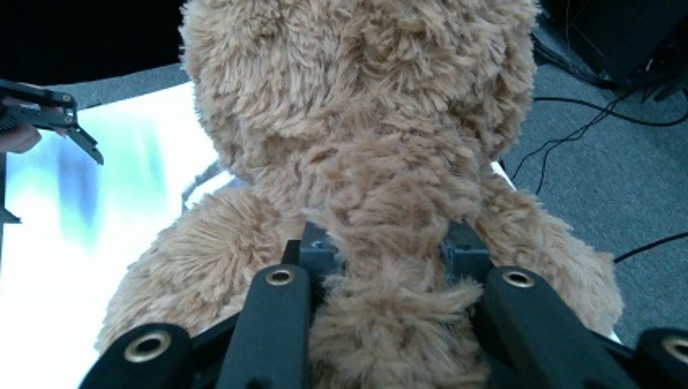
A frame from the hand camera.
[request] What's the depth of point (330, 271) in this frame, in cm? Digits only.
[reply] 8.0
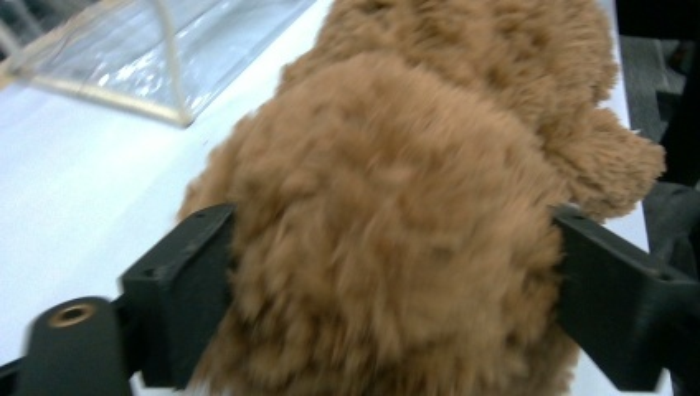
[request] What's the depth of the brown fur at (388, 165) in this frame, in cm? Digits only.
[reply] 8.2
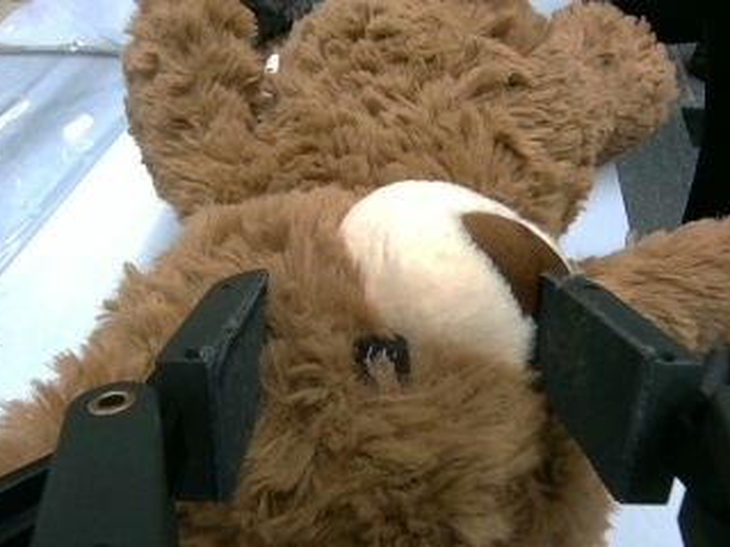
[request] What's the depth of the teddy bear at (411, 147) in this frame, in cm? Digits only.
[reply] 17.0
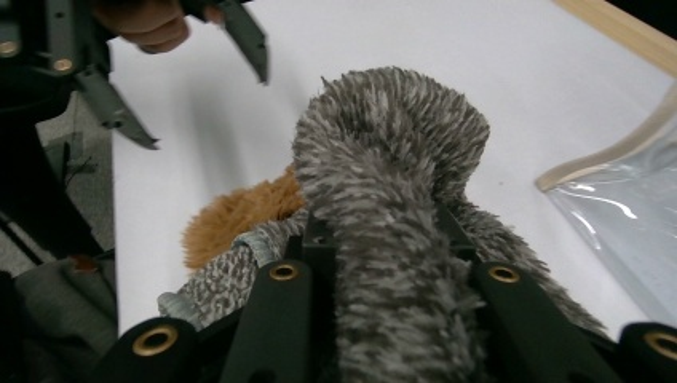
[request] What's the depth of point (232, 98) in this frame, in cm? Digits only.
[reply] 34.5
